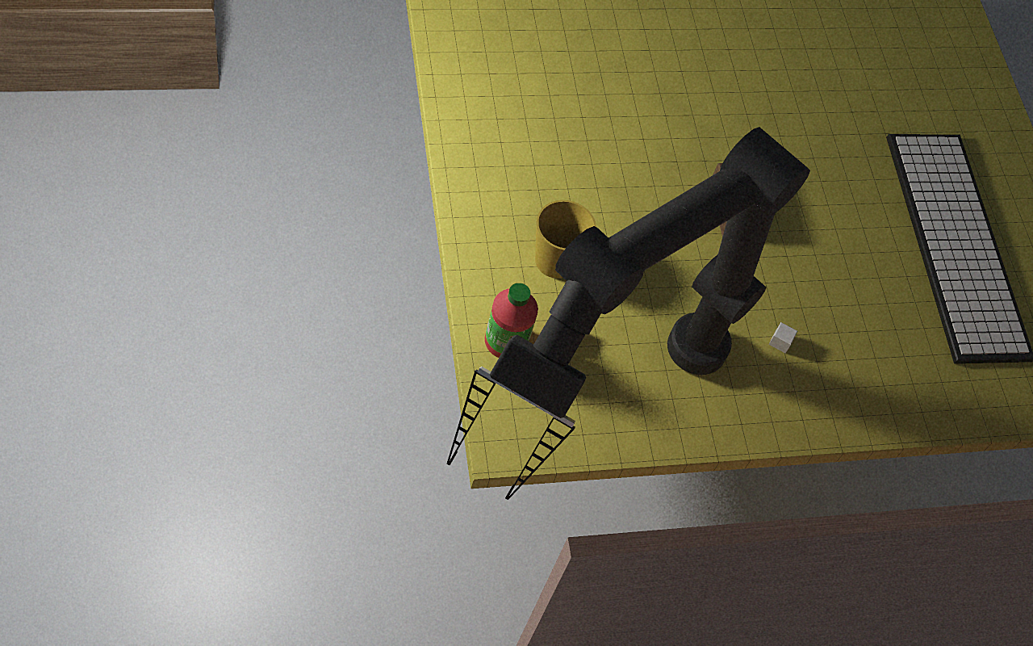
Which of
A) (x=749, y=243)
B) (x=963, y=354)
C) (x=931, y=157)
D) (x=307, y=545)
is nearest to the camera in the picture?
(x=749, y=243)

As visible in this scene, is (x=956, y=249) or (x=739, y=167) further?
(x=956, y=249)

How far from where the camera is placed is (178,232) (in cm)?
276.1

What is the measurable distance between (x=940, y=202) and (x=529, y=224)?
683mm

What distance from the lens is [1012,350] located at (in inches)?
81.10

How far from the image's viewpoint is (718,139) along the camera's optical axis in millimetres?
2212

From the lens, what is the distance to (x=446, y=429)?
8.596 ft

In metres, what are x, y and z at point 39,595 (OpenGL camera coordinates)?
(-0.831, -0.475, -2.344)

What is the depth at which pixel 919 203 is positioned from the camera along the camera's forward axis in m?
2.18

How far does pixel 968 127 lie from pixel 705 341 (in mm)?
727

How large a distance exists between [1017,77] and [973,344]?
5.042 ft

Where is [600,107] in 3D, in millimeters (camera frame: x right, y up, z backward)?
(139, 354, -2210)

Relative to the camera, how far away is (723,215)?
1.51 metres

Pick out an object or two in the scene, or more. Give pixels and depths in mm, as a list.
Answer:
- keyboard (959, 250): 2144 mm
- cup (559, 232): 2032 mm

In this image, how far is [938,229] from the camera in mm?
2162

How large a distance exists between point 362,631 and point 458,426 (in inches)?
37.56

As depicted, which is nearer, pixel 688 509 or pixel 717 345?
pixel 717 345

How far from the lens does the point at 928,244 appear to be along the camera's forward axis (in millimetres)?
2144
